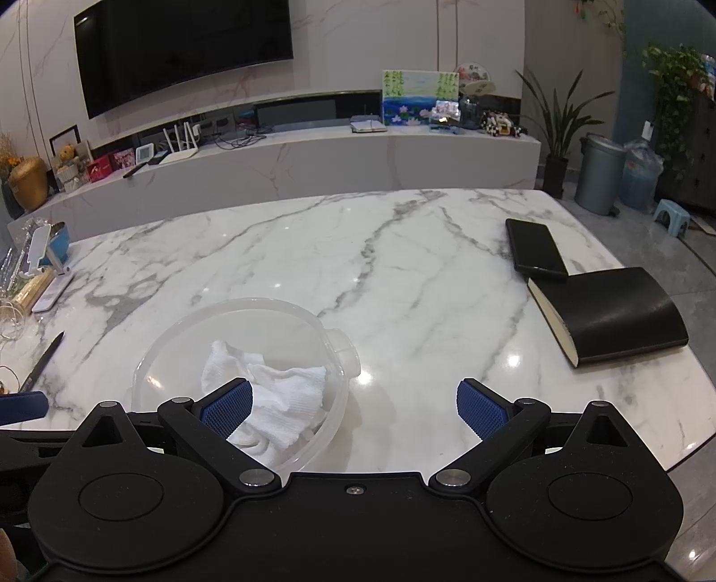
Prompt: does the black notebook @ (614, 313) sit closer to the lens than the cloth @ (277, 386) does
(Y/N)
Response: N.

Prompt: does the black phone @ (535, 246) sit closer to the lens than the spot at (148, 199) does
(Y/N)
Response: Y.

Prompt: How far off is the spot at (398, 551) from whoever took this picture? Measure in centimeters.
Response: 3.9

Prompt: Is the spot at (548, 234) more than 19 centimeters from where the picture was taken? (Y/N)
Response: Y.

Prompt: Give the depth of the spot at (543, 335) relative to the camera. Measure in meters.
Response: 0.279

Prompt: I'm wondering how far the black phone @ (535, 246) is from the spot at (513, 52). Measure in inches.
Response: 53.4

